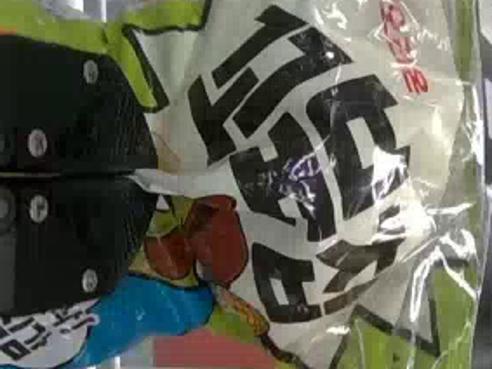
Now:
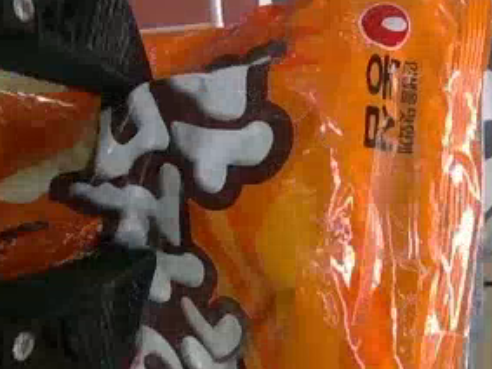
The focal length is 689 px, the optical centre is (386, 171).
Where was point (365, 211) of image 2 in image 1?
out of view
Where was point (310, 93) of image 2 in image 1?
out of view
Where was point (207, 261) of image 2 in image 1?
out of view
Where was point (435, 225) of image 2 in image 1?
out of view
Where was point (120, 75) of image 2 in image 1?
moved
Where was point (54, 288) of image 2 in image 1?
on the gripper
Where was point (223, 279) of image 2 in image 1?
out of view
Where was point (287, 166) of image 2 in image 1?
out of view
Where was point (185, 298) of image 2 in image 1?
out of view
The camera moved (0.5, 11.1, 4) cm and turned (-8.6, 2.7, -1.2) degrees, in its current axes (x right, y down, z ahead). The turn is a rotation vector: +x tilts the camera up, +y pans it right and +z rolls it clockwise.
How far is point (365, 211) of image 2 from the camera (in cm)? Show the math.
Same point in image 1: out of view, so can't triangulate
Depth ≈ 14.8 cm
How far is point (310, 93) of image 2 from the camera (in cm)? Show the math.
Same point in image 1: out of view, so can't triangulate
Depth ≈ 14.6 cm
